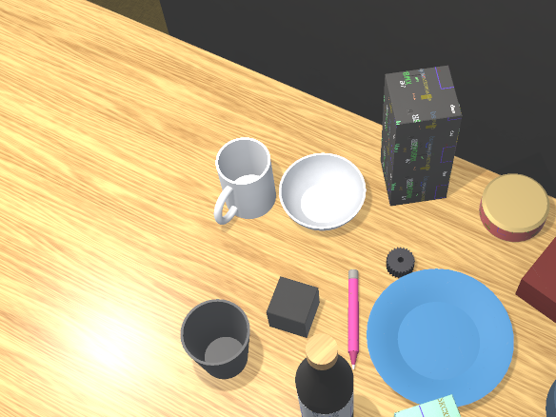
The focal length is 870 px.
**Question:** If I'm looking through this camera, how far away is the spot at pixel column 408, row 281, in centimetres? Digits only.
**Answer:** 106.5

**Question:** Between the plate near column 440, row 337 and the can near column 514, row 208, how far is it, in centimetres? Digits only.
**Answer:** 19.0

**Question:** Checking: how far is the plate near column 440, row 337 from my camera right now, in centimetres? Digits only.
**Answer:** 104.1

